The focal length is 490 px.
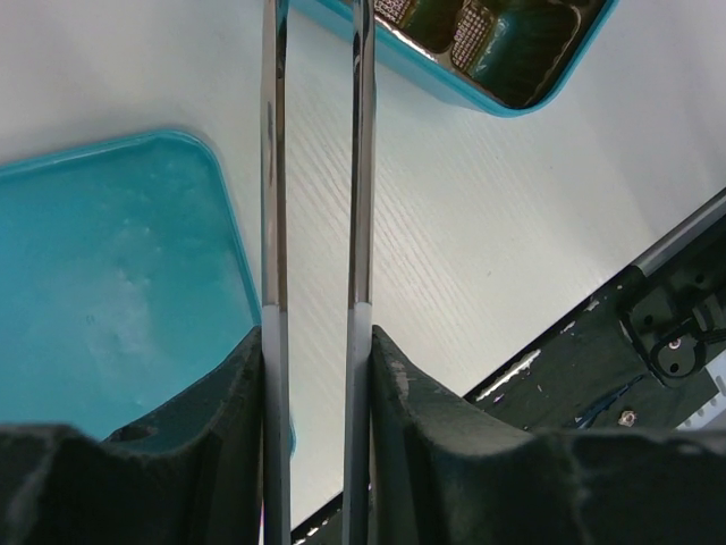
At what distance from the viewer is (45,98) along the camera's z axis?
203 millimetres

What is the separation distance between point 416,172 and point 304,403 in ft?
0.448

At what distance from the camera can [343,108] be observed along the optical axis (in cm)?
23.8

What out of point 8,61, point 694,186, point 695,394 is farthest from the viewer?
point 695,394

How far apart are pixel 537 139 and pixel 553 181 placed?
2.5cm

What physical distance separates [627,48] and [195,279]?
0.258 meters

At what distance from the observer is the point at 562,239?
0.286 metres

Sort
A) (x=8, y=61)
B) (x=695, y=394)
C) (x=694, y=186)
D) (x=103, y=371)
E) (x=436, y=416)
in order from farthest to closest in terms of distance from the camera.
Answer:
(x=695, y=394)
(x=694, y=186)
(x=103, y=371)
(x=8, y=61)
(x=436, y=416)

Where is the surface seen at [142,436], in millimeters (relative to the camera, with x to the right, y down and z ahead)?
(-32, 23, 67)

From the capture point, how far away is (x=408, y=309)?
0.270 meters

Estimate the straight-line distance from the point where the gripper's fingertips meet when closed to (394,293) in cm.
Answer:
12.1

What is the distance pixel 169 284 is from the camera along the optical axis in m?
0.231

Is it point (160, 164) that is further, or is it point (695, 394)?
point (695, 394)

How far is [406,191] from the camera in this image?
0.255 meters

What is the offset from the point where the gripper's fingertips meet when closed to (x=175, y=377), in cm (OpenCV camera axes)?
(-8.1, 3.4, 9.2)

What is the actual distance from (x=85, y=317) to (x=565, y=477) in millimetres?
239

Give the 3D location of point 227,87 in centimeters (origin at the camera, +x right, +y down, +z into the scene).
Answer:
(-6.3, -8.5, 22.2)

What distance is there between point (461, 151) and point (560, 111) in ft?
0.197

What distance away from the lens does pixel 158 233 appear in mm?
225

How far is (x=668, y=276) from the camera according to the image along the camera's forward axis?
300 mm

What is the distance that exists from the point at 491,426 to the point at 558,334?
0.785ft

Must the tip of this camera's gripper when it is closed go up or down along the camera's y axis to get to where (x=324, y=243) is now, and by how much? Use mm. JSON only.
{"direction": "up", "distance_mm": 34}

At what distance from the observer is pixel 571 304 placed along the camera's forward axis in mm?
297

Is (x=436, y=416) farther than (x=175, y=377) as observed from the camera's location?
No

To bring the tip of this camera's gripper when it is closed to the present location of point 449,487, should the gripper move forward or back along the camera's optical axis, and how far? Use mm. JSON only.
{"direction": "back", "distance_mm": 97}

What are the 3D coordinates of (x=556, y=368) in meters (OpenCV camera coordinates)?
(0.115, 0.057, 0.302)

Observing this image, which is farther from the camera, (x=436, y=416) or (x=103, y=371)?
(x=103, y=371)
